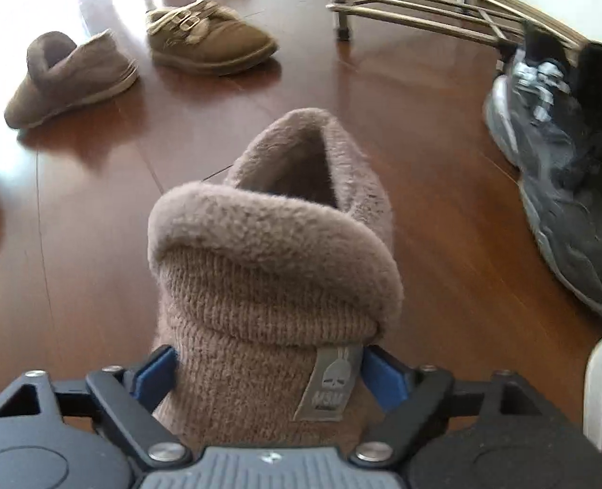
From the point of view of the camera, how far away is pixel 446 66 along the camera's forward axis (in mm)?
435

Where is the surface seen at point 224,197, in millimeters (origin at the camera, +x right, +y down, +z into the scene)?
(-23, -15, 108)

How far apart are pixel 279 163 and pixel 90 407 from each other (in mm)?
131

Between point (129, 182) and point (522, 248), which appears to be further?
point (129, 182)

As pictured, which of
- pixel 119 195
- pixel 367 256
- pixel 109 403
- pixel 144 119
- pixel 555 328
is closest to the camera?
pixel 109 403

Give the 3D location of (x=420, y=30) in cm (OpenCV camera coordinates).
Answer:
(21.2, -37.2, 51.5)

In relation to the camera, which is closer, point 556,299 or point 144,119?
point 556,299

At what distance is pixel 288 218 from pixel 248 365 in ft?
0.168

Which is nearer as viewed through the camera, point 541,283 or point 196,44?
point 541,283

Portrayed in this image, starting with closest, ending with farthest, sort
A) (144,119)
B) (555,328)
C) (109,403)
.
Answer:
(109,403)
(555,328)
(144,119)

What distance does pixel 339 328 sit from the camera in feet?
0.392

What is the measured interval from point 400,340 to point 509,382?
0.493 feet

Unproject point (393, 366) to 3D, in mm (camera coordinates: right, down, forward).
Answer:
(29, 37, 103)

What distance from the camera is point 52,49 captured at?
0.380 m

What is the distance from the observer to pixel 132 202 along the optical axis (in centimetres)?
32.0

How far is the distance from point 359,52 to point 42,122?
0.507 metres

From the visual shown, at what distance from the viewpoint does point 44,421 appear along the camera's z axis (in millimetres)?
54

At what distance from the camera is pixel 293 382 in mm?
117

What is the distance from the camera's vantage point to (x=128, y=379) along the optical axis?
0.276 feet

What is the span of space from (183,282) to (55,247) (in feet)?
0.896

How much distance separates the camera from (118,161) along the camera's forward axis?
362mm

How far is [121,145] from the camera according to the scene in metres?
0.379

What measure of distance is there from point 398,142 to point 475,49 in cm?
32.2
